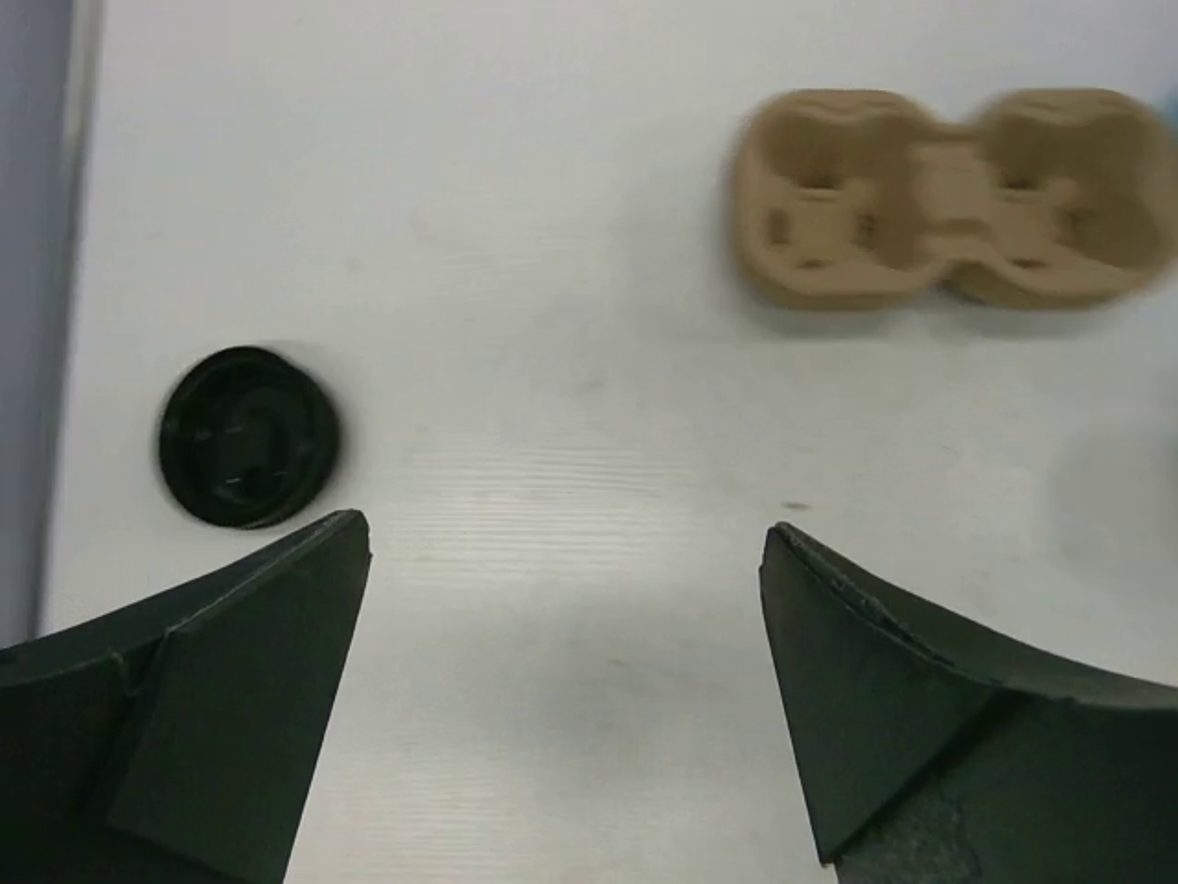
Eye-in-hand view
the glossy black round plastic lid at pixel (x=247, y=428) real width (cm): 9.2
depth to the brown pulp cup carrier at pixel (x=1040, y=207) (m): 0.382
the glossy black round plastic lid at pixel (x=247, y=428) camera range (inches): 15.1
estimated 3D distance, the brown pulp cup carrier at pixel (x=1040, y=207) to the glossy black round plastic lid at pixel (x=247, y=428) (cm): 43.9
